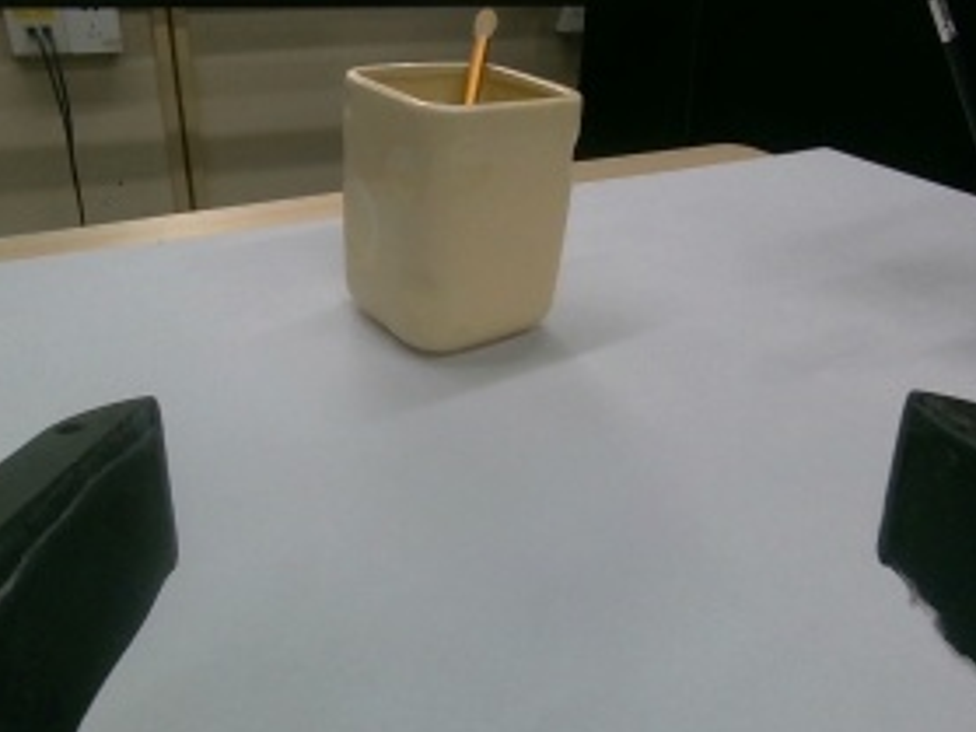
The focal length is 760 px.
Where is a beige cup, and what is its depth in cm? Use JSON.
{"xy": [453, 169], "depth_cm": 28.9}
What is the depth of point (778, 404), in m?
0.326
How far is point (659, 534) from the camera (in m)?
0.253
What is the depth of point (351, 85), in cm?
31.4
